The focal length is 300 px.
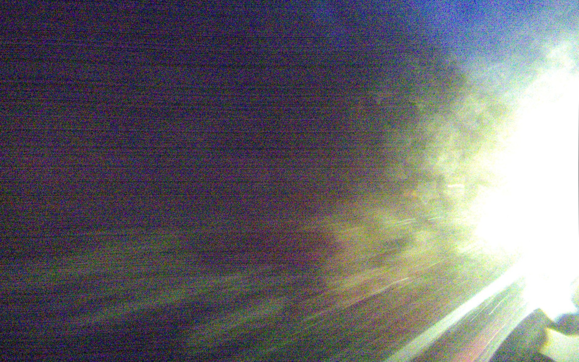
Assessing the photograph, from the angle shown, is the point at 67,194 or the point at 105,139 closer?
the point at 67,194

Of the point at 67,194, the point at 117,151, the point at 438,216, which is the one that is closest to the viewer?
the point at 67,194

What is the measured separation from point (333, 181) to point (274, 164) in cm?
156

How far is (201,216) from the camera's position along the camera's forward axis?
4.18m

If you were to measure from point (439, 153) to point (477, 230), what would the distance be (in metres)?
8.02

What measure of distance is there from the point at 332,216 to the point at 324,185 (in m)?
1.40

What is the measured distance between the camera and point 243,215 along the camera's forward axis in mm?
5119

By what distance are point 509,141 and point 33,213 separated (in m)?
30.0

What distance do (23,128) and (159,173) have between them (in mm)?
2059

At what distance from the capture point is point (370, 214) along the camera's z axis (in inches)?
241

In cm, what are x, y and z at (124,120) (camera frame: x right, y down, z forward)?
(-356, -122, 663)

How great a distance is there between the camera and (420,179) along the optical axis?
10.8 m

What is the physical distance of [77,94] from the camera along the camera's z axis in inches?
260

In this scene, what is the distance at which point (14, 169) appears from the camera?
13.0ft

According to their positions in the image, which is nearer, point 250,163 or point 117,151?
point 117,151

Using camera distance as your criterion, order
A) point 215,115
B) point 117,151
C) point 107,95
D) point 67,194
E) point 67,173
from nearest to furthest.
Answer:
1. point 67,194
2. point 67,173
3. point 117,151
4. point 107,95
5. point 215,115

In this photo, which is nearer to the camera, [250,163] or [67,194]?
[67,194]

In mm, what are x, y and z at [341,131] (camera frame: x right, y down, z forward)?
(1635, -1311, 8808)

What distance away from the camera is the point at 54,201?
3825 mm

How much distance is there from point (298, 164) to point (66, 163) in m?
5.23

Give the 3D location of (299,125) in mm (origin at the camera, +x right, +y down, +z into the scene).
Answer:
(410, -1486, 8887)

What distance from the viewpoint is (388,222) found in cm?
664

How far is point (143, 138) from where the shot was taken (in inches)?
238
